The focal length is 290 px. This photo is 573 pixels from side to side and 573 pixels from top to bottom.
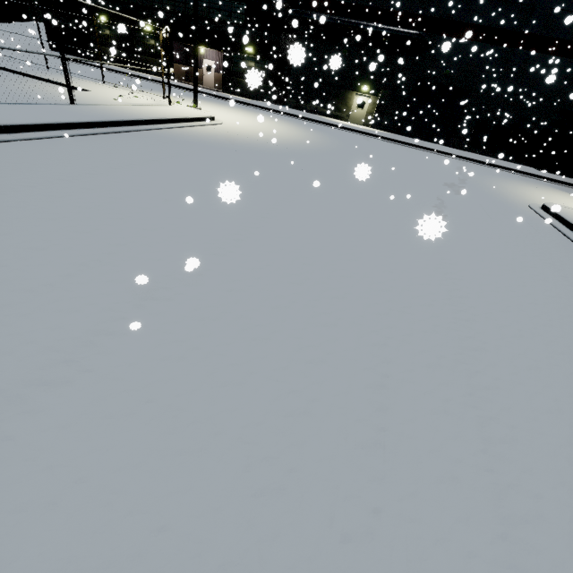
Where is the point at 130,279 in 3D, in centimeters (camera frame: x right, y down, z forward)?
(-194, -8, 355)

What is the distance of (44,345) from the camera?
2609mm

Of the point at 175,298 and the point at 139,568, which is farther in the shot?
the point at 175,298

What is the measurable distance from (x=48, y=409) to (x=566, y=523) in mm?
4048

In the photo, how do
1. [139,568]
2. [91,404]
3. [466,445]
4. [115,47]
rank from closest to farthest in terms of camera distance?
[139,568] < [91,404] < [466,445] < [115,47]

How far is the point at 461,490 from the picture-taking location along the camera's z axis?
227 cm

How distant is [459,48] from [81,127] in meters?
29.5

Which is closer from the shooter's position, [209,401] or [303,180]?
[209,401]

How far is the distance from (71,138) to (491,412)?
10.9 m

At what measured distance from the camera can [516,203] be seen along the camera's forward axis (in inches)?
475

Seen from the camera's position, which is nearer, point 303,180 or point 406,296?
point 406,296

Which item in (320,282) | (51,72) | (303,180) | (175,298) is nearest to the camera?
(175,298)

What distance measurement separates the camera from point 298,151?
12.5m

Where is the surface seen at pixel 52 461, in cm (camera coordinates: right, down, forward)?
(-157, 117, 192)

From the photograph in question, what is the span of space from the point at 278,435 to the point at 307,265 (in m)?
2.82

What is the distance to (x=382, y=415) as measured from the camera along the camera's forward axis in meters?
2.66

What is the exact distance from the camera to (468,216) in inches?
355

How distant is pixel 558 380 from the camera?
3512mm

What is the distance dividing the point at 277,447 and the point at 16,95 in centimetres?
1434

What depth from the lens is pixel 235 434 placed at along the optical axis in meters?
2.28

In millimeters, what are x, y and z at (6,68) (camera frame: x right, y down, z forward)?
(-14481, -11283, 14828)

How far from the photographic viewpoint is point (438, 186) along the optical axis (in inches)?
469

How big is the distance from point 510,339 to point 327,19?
31.3 metres
